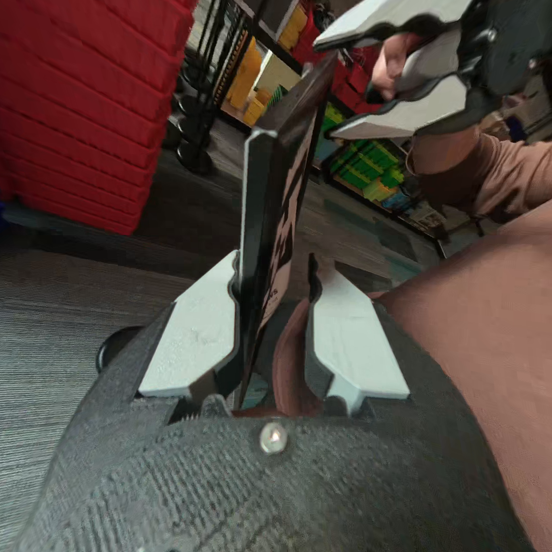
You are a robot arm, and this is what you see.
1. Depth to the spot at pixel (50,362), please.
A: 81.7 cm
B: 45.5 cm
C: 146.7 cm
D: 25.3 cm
A
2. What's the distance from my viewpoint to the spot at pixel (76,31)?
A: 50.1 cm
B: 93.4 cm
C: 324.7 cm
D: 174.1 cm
A
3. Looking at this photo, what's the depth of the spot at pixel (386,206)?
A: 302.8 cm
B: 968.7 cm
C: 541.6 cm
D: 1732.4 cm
A
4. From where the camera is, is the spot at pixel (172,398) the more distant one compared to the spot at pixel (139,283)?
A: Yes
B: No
B
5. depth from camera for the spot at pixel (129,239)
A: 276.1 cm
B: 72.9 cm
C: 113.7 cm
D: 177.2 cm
C
